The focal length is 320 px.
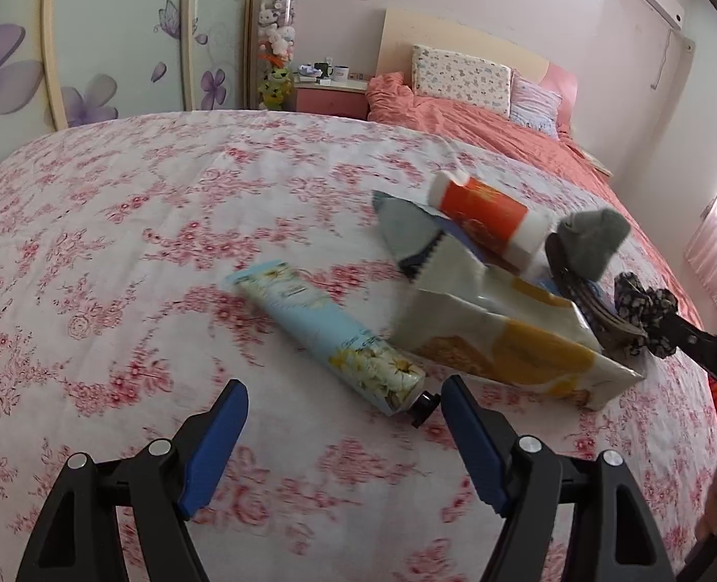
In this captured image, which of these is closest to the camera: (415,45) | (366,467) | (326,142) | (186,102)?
(366,467)

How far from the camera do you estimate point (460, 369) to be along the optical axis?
0.477ft

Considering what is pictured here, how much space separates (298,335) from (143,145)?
330mm

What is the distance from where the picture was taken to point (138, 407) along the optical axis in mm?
111

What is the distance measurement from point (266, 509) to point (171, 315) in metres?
0.107

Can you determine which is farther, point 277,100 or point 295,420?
point 277,100

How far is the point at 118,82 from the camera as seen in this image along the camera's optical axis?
2.188ft

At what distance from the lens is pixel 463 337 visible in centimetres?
12.8

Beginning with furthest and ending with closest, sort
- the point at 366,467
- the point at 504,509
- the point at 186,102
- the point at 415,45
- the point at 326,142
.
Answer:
the point at 415,45 > the point at 186,102 > the point at 326,142 > the point at 366,467 > the point at 504,509

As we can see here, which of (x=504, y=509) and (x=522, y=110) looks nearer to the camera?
(x=504, y=509)

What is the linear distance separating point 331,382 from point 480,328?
6.9cm

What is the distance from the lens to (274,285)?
155 millimetres

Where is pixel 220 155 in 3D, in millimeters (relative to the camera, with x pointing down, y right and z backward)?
(-133, -132, -268)

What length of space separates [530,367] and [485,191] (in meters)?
0.121

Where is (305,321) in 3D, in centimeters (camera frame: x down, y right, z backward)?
(1.4, -2.4, -14.0)

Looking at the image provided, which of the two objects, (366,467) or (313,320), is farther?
(313,320)

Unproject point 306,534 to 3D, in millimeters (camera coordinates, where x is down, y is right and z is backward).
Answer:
(93, -19, -93)

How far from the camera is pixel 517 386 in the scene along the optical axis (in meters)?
0.140

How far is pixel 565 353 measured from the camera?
0.392 ft

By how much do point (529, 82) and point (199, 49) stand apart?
6.680 ft

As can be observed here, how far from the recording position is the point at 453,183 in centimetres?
19.3

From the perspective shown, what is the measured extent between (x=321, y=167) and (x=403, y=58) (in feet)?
6.410

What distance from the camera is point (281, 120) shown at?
35.0 centimetres
